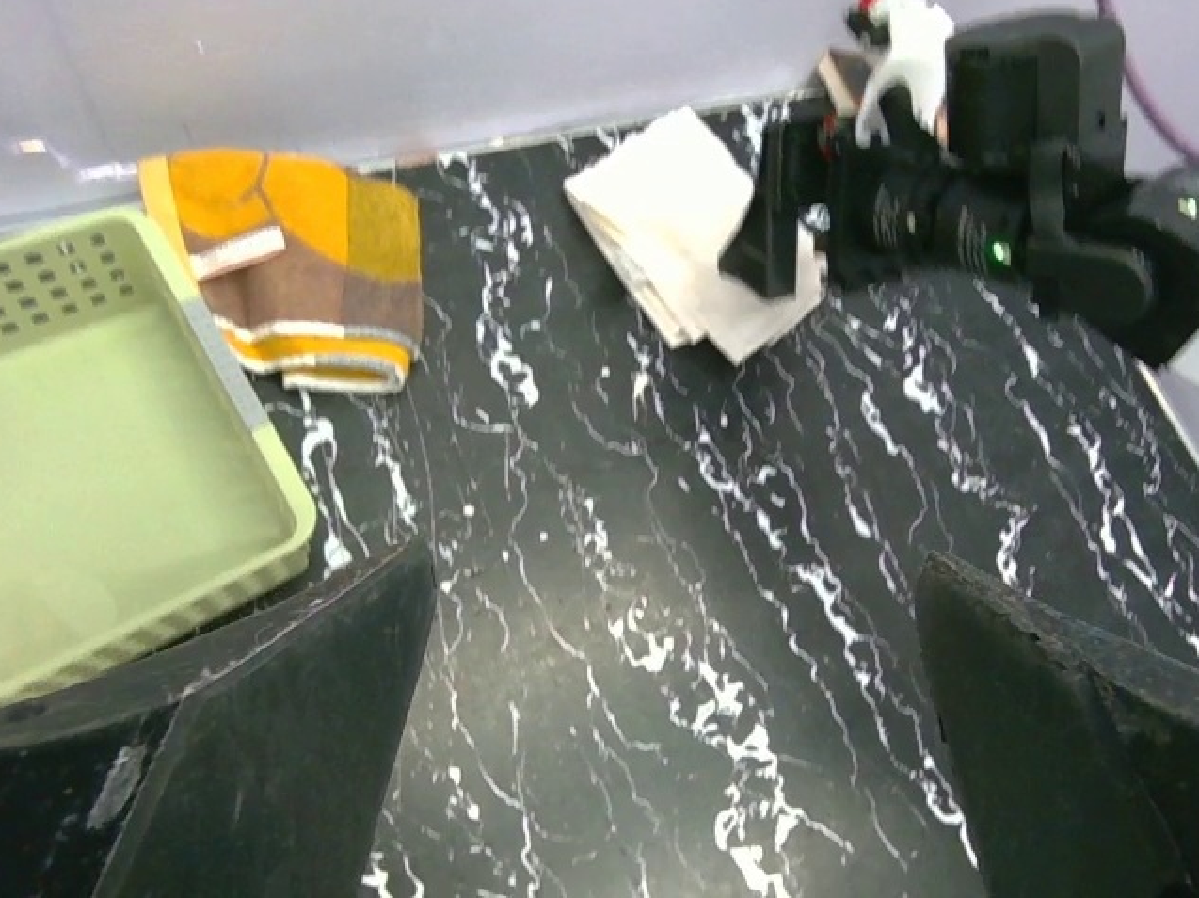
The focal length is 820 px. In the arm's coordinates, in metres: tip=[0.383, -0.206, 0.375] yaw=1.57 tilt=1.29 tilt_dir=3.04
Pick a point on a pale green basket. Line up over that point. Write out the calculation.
Pale green basket: pixel (110, 513)
Going straight down, the gripper lands at: (473, 717)
Error right in the picture ~ -0.205 m
Error up in the picture ~ 0.099 m
Picture right, in the arm's axes = (cos(yaw), sin(yaw)) = (cos(1.57), sin(1.57)) = (0.001, 1.000)
Picture up, in the arm's axes = (-sin(yaw), cos(yaw)) = (-1.000, 0.001)
Move = error right * picture right + error up * picture up = -0.205 * (0.001, 1.000) + 0.099 * (-1.000, 0.001) = (-0.099, -0.205) m
Target = tip + move = (0.383, -0.206) + (-0.099, -0.205) = (0.284, -0.411) m
Length of the move = sqrt((-0.099)**2 + (-0.205)**2) = 0.228 m
Lined up to begin with (within 0.02 m)? 0.228 >= 0.02, so no
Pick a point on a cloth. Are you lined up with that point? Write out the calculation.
Cloth: pixel (315, 304)
Going straight down, the gripper lands at: (473, 717)
Error right in the picture ~ -0.119 m
Error up in the picture ~ 0.228 m
Picture right, in the arm's axes = (cos(yaw), sin(yaw)) = (cos(1.57), sin(1.57)) = (0.001, 1.000)
Picture up, in the arm's axes = (-sin(yaw), cos(yaw)) = (-1.000, 0.001)
Move = error right * picture right + error up * picture up = -0.119 * (0.001, 1.000) + 0.228 * (-1.000, 0.001) = (-0.228, -0.119) m
Target = tip + move = (0.383, -0.206) + (-0.228, -0.119) = (0.155, -0.325) m
Length of the move = sqrt((-0.228)**2 + (-0.119)**2) = 0.257 m
Lined up (within 0.02 m)? 0.257 >= 0.02, so no
